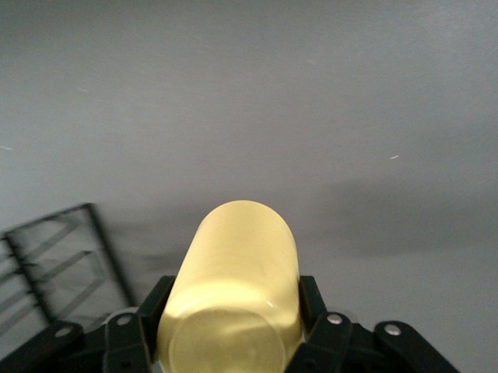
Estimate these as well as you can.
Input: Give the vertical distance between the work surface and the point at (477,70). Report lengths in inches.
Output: Relative to the work surface, the height of the point at (477,70) is 0.0in.
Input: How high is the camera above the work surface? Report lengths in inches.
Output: The lens's height over the work surface is 12.4in.
